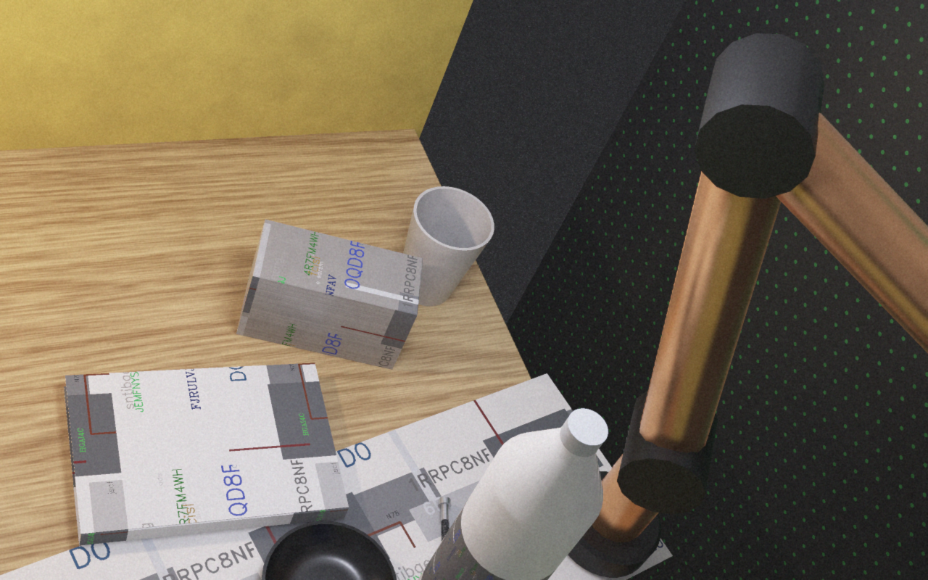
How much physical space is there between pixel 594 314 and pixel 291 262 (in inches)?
26.94

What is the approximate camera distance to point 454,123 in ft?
7.934

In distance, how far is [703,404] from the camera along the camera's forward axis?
0.984 m

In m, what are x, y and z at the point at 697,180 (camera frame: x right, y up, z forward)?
(0.286, 0.134, 1.504)

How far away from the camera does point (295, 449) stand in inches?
43.91

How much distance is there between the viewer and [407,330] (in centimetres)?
118.1

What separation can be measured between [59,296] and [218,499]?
26.6 centimetres

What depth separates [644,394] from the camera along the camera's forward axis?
3.569ft

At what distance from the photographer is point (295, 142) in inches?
54.62

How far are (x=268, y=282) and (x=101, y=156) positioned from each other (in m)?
0.282

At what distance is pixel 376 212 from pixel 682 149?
41.2 cm

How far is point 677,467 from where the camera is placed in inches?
40.19

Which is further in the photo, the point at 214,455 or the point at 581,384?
the point at 581,384

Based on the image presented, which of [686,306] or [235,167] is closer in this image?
[686,306]

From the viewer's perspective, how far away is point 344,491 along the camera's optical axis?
1.104 m

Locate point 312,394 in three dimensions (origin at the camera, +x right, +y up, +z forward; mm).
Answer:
(-143, -98, 1159)

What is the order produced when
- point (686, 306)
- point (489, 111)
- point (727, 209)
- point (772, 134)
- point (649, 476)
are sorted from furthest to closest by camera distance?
point (489, 111), point (649, 476), point (686, 306), point (727, 209), point (772, 134)
